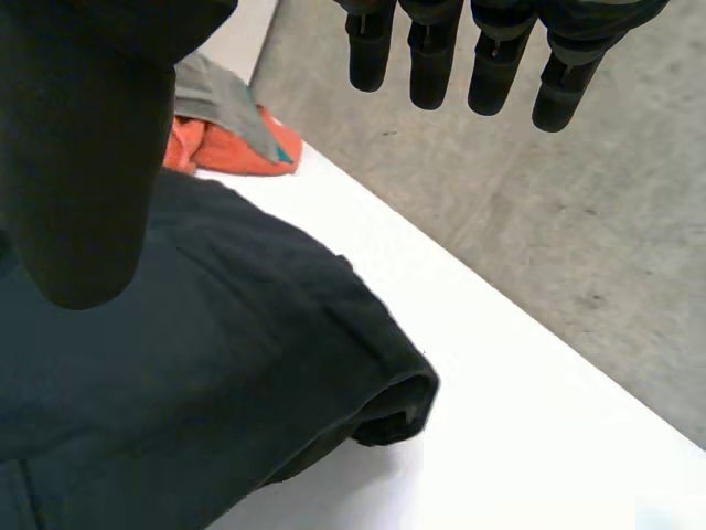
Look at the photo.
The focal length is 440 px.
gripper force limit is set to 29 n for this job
1. Is the spot at pixel <704, 420> nearer than 1300 millimeters to the camera or not? Yes or no?
yes
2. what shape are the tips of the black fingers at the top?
they're rounded at the ends.
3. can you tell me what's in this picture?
a black robot hand is over a white table with a dark piece of fabric on it, some grey and orange cloth further back, and a bare concrete-looking floor beside the table.
4. Please tell me the depth of the spot at pixel <588, 109> as seen from the camera.
Estimated at 573 millimeters.
5. Tell me the distance from the camera to the spot at pixel <407, 190>.
About 750 millimeters from the camera.
6. How much deeper does the spot at pixel <519, 248> sit in the image than the garment @ <233, 137>?
Around 97 millimeters, I think.
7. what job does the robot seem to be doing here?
handling or folding clothes
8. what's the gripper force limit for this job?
the gripper force limit is 29 n.
